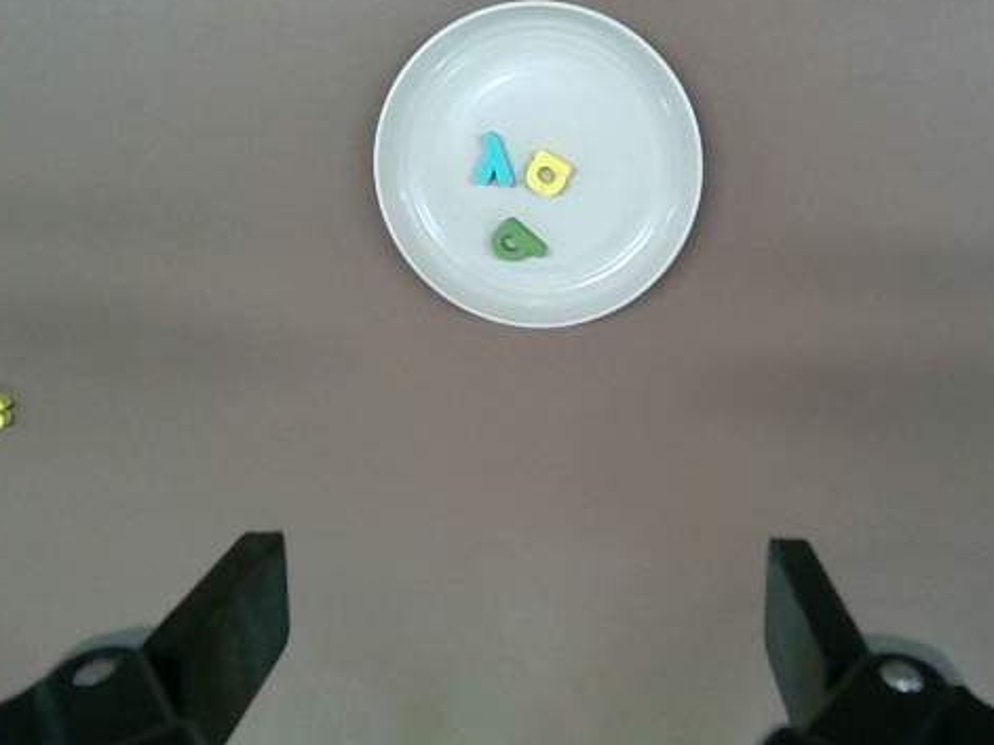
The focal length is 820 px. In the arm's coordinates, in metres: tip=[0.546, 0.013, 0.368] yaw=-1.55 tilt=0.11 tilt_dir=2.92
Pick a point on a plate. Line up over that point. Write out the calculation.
Plate: pixel (551, 77)
Spot straight below the gripper: (579, 226)
Error right in the image ~ -0.016 m
Error up in the image ~ 0.093 m
Image right, in the arm's axes = (cos(yaw), sin(yaw)) = (cos(-1.55), sin(-1.55)) = (0.021, -1.000)
Image up, in the arm's axes = (-sin(yaw), cos(yaw)) = (1.000, 0.021)
Move = error right * image right + error up * image up = -0.016 * (0.021, -1.000) + 0.093 * (1.000, 0.021) = (0.093, 0.018) m
New position = tip + move = (0.546, 0.013) + (0.093, 0.018) = (0.639, 0.031) m
Distance to move = sqrt(0.093**2 + 0.018**2) = 0.095 m
Lined up before moving (within 0.02 m)? 0.095 >= 0.02, so no
